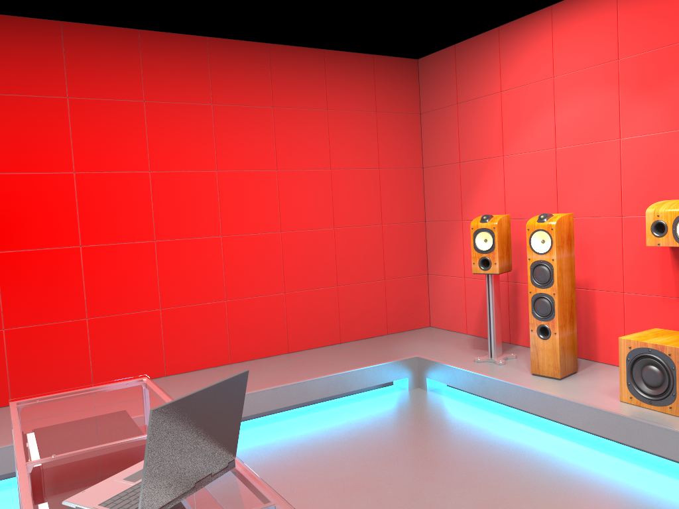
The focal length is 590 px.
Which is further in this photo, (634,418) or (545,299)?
(545,299)

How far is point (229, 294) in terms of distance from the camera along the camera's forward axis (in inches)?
179

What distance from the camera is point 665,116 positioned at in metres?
3.52

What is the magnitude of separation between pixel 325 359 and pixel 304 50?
8.24 ft

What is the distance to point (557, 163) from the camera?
4.20 metres

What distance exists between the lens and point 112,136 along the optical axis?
408 centimetres

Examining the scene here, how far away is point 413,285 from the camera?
5.48 metres

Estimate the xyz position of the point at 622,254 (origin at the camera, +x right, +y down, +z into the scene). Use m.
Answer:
(1.85, 0.00, 3.83)

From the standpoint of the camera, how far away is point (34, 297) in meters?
3.87

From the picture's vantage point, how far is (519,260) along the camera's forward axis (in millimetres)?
4583

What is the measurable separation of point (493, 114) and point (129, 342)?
10.7ft

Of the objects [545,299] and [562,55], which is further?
[562,55]

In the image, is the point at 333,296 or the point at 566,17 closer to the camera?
the point at 566,17

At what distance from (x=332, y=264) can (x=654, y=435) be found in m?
2.78

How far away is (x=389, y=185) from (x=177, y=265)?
6.67 feet

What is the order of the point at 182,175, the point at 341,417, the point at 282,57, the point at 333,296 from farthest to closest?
the point at 333,296 → the point at 282,57 → the point at 182,175 → the point at 341,417

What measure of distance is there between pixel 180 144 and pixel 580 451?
332cm

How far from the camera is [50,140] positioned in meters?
3.89

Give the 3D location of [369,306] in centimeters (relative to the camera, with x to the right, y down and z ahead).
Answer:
(27, 46, 523)

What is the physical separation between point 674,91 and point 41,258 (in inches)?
161

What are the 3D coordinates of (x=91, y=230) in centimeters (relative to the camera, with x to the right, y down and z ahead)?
(-170, -17, 403)

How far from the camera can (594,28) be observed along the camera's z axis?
3.87 metres

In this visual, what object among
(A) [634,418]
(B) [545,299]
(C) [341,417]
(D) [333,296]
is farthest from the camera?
(D) [333,296]
